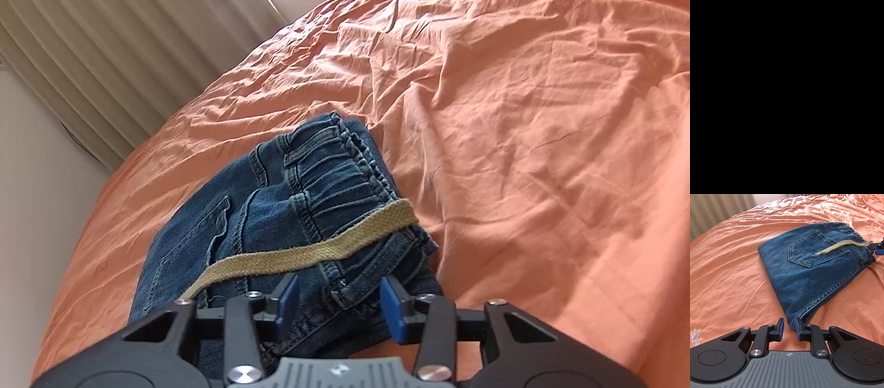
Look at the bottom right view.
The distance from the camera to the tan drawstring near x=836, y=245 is 27.2 cm.
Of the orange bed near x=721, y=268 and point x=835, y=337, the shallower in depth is point x=835, y=337.
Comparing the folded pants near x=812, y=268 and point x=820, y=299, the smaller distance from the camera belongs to point x=820, y=299.
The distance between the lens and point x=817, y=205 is 60.5 cm.
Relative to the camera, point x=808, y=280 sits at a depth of 23.7 cm.
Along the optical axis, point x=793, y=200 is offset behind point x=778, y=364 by 67.6 cm.
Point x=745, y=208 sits 119.2 cm from the camera.
